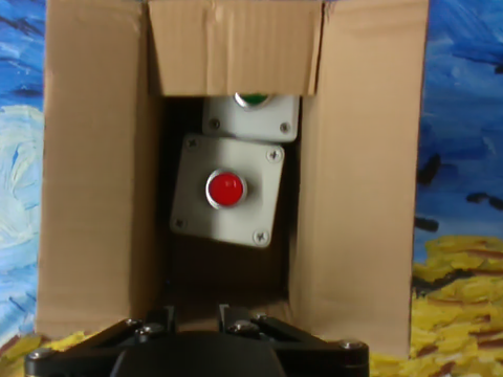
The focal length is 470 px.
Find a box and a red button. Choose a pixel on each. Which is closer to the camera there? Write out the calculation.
Box: pixel (137, 53), depth ≈ 28.0 cm
Red button: pixel (224, 186), depth ≈ 32.2 cm
Depths: 28.0 < 32.2
Answer: box
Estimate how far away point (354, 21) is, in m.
0.272
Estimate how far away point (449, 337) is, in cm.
41.0
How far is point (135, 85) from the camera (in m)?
0.280
